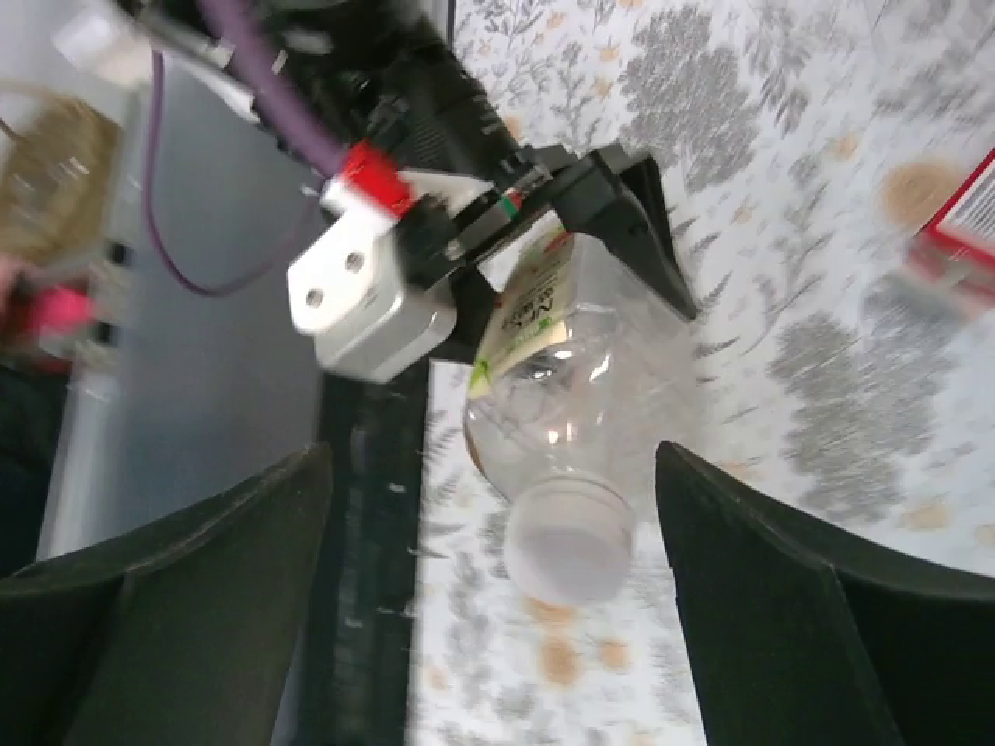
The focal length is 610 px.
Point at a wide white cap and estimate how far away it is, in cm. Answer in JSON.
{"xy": [568, 536], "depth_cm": 17.6}
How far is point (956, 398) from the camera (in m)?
0.313
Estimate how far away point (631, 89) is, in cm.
44.9
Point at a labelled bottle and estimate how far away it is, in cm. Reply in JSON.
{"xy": [582, 381], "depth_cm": 20.4}
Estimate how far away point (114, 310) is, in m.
0.782
